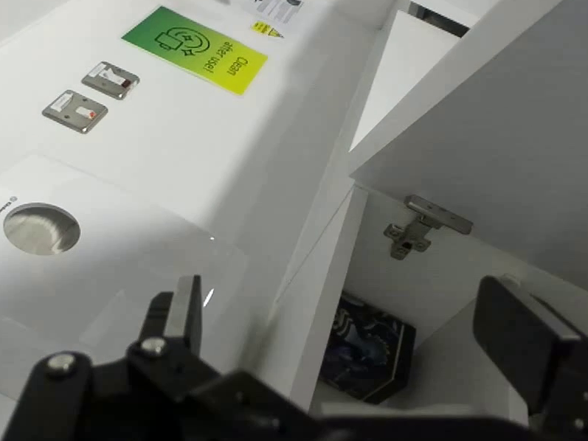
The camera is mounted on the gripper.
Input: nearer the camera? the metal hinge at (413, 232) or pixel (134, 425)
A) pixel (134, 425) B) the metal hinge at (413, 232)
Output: A)
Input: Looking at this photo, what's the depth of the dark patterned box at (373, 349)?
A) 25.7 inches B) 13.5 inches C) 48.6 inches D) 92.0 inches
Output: A)
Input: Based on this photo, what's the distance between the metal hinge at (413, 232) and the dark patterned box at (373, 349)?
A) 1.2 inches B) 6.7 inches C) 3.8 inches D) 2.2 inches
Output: B)
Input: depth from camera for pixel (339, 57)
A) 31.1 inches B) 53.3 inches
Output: B)
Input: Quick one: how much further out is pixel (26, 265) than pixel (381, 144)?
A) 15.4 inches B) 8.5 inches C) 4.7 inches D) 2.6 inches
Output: D)
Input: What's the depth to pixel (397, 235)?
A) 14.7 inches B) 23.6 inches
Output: B)
